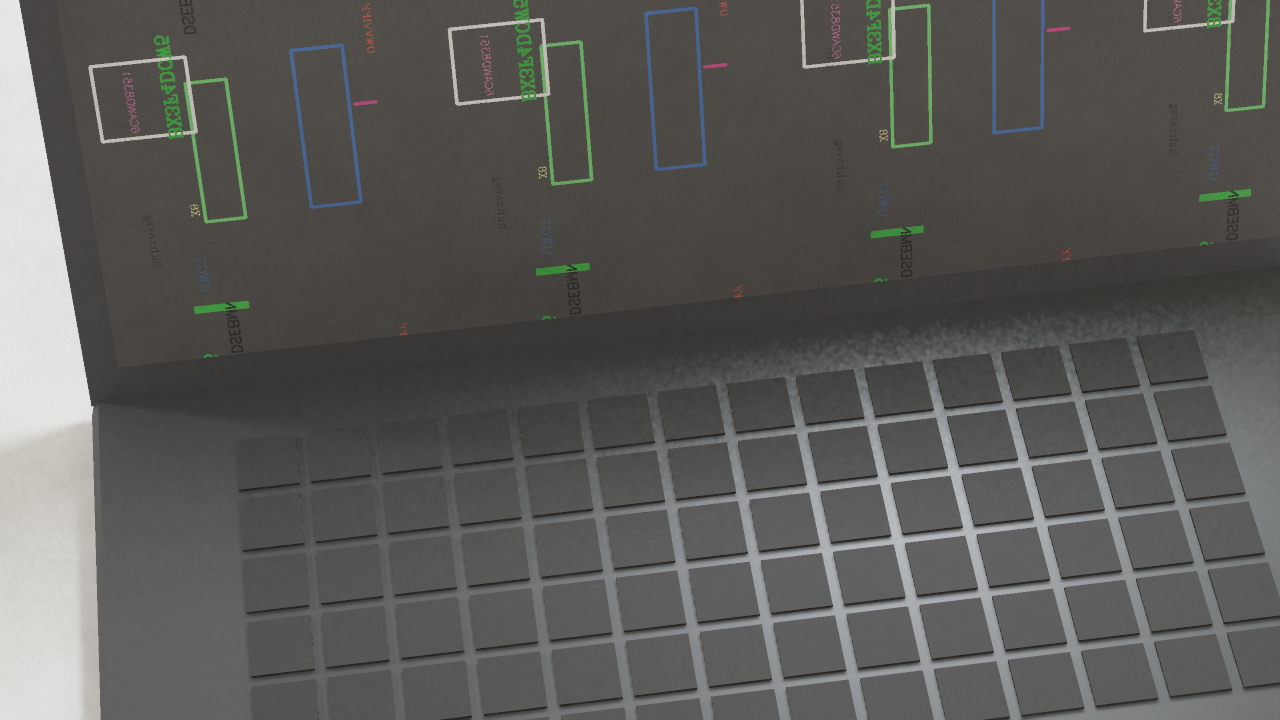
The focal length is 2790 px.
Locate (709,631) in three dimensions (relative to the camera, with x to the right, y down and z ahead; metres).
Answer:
(0.018, 0.069, 0.710)

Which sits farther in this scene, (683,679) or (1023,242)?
(1023,242)

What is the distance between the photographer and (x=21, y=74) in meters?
0.841

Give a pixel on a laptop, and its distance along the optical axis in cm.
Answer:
(676,355), 76.3 cm

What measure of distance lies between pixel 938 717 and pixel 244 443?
0.198 metres

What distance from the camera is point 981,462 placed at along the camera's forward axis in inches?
29.15

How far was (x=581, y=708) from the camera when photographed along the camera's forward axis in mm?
698

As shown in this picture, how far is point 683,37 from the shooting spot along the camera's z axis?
72.6cm

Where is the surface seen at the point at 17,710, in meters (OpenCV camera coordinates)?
(-0.159, 0.090, 0.712)

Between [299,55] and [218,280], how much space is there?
0.222ft

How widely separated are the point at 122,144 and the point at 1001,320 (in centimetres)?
24.3

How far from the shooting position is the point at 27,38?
0.705 m

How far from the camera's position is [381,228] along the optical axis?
0.741 metres

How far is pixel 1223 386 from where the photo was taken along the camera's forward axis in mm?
756

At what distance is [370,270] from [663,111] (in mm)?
89

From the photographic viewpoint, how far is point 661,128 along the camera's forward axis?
2.419 feet

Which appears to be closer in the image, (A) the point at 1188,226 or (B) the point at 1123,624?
(B) the point at 1123,624
